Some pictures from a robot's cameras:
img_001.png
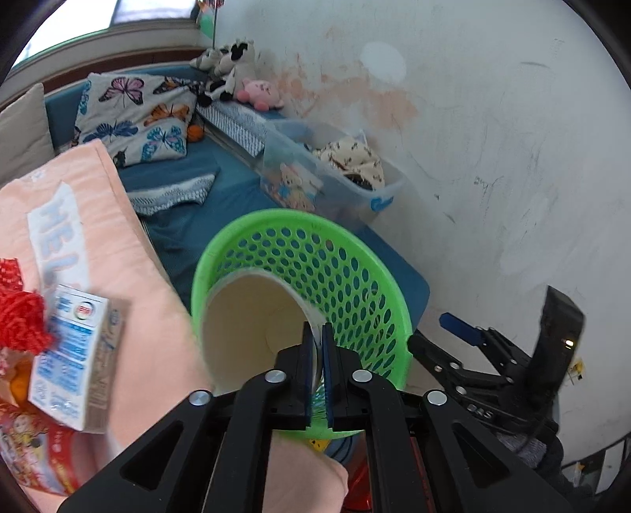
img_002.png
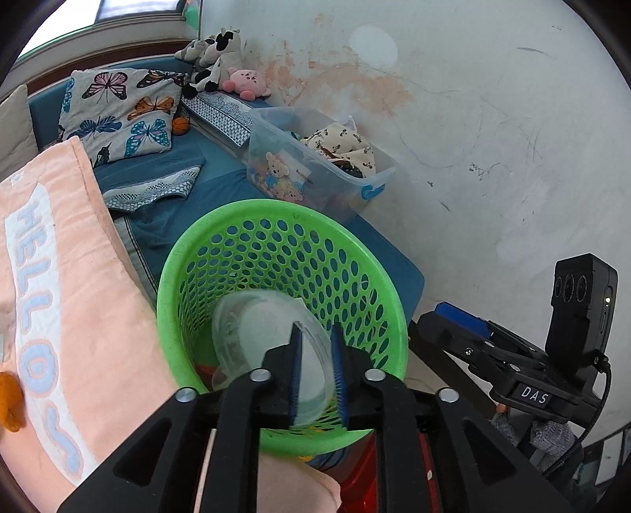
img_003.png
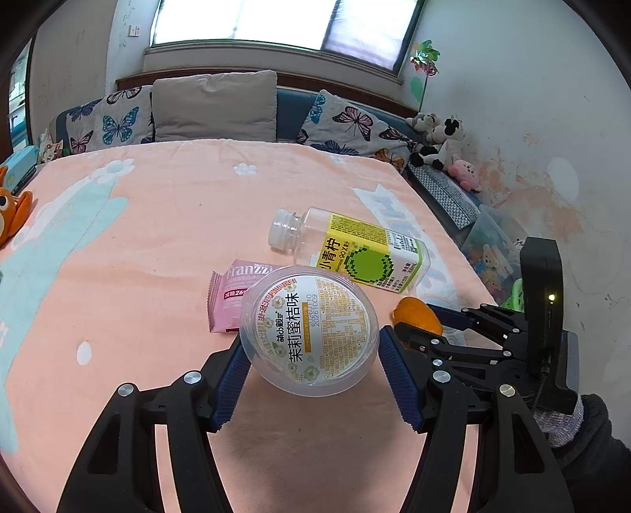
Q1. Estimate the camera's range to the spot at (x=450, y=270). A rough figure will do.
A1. roughly 32 centimetres

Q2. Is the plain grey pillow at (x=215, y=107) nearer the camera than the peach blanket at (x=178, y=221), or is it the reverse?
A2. the peach blanket

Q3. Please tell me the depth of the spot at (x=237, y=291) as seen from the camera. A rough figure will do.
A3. roughly 18 centimetres

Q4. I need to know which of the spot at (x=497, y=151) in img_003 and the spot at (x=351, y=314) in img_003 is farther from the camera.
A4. the spot at (x=497, y=151) in img_003

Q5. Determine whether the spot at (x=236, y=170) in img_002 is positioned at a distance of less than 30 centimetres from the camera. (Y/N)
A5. N

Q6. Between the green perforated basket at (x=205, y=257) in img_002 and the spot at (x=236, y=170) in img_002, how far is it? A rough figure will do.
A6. roughly 68 centimetres

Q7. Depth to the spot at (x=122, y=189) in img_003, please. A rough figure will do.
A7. roughly 27 centimetres

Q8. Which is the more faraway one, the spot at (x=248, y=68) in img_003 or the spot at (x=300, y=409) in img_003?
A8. the spot at (x=248, y=68) in img_003

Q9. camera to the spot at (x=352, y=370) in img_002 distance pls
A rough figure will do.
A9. roughly 9 centimetres

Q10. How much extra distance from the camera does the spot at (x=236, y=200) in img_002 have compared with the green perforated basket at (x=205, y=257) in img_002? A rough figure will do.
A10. roughly 47 centimetres

